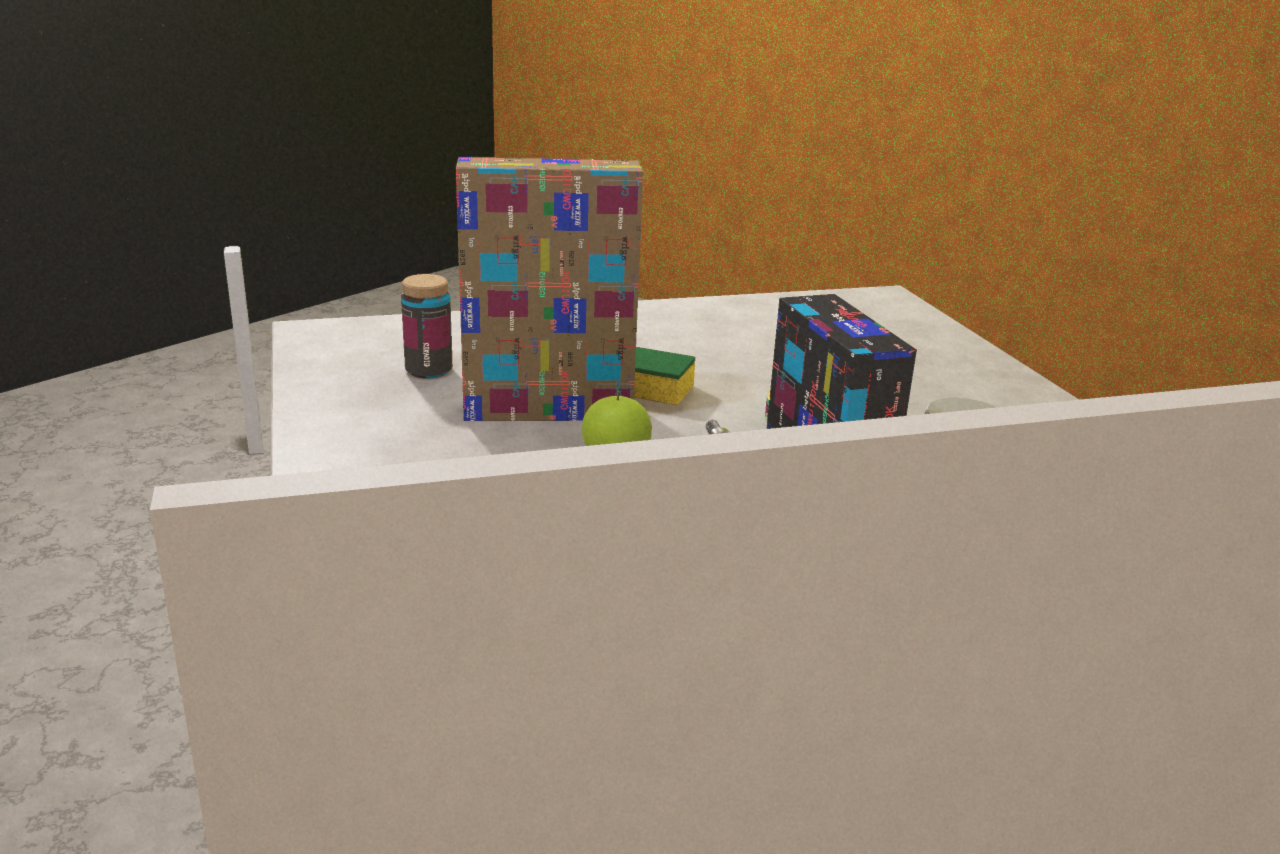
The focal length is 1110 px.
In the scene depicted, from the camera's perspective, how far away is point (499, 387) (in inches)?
50.70

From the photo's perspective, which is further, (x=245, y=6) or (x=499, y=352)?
(x=245, y=6)

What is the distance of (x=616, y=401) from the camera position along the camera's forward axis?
1.197 m

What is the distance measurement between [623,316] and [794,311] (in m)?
0.260

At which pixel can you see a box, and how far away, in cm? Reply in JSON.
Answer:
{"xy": [547, 284], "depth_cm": 124.0}

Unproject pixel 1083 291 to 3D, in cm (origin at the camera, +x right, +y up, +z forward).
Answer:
(123.4, 37.7, 307.7)

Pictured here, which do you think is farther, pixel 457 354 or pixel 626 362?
pixel 457 354

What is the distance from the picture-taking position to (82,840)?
168.4 cm

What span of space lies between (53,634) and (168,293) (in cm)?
157.0

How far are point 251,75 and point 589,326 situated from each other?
2.647 metres

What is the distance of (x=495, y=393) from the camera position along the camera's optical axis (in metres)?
1.290

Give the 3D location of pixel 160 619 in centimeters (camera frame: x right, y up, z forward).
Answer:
(-95.3, -38.3, 219.7)

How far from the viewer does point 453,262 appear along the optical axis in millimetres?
4350

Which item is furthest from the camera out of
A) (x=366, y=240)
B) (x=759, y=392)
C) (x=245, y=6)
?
(x=366, y=240)

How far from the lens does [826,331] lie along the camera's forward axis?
3.320 feet

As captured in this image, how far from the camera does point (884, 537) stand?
1.827 ft

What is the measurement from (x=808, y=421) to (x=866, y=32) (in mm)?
2511

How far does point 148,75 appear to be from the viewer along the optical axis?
3.188 meters
